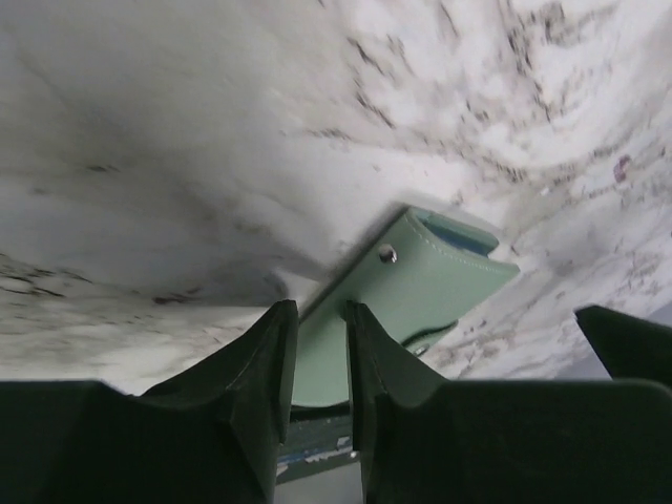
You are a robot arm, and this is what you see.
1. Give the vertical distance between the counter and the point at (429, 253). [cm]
1.6 cm
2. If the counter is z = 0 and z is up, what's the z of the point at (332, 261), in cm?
0.0 cm
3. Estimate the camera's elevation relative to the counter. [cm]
8.0 cm
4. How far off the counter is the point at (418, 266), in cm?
1.6 cm
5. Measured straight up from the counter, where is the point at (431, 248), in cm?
1.6 cm
